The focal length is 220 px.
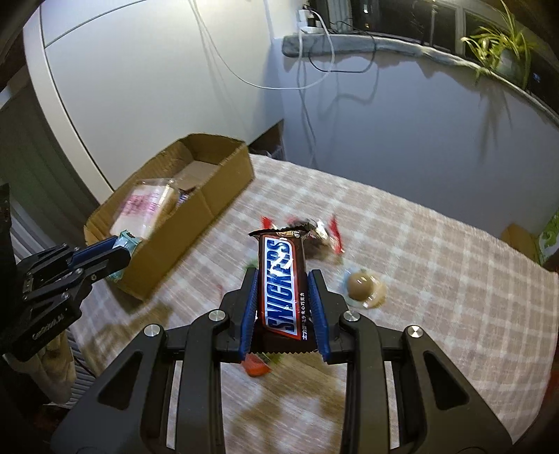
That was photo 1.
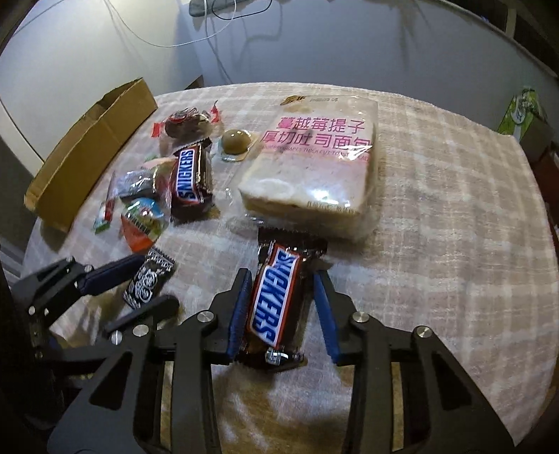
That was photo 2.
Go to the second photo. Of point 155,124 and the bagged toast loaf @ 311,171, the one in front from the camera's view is the bagged toast loaf @ 311,171.
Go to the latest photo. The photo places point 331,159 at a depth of 12.6 cm.
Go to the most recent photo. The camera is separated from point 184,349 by 6.0 cm.
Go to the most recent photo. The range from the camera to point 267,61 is 56.6 cm.
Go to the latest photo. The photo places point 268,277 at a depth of 11.2 cm.
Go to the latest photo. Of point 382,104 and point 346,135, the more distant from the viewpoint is point 382,104.
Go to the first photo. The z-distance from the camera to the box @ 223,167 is 26.1 cm.
